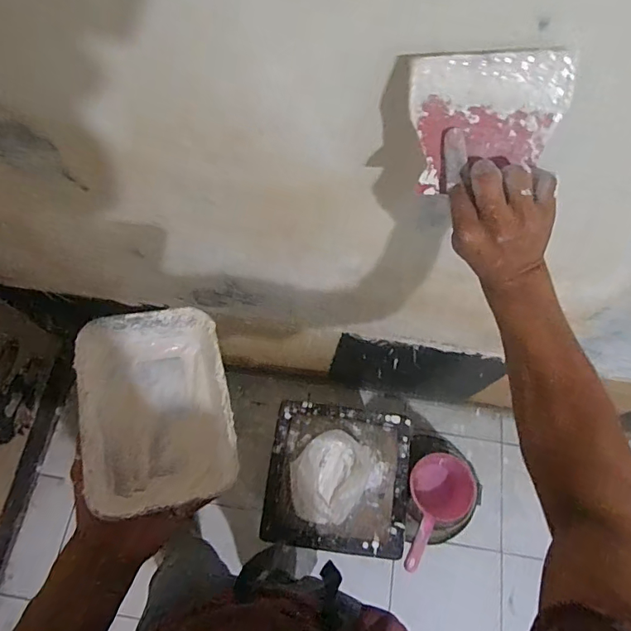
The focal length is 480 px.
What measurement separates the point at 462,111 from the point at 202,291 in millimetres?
614

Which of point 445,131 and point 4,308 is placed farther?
point 4,308

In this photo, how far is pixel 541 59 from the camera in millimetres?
364

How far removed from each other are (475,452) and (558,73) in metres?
1.19

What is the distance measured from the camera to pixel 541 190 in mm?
383

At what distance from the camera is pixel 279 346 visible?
43.61 inches

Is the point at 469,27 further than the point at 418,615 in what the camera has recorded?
No

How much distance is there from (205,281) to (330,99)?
1.529 ft

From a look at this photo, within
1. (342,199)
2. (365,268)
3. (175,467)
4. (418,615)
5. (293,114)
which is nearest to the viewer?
(175,467)

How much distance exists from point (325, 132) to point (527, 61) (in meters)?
0.20

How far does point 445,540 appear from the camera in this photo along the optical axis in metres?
1.24

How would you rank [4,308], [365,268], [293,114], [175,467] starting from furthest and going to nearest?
[4,308]
[365,268]
[293,114]
[175,467]

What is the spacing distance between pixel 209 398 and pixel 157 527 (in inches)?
4.59

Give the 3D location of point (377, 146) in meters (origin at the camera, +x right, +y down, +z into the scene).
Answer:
(0.063, -0.173, 0.492)

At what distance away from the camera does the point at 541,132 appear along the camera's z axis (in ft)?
1.28

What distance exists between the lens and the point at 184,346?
0.47 m

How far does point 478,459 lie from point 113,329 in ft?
3.92

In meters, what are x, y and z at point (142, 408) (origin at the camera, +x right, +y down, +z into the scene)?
(-0.157, 0.085, 0.436)

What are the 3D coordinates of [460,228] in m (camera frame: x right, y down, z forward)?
(0.122, -0.074, 0.403)

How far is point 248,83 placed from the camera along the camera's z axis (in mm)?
467

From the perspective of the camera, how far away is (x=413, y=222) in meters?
0.63

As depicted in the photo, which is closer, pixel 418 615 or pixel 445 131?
pixel 445 131

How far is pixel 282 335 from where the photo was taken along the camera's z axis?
107.5 centimetres
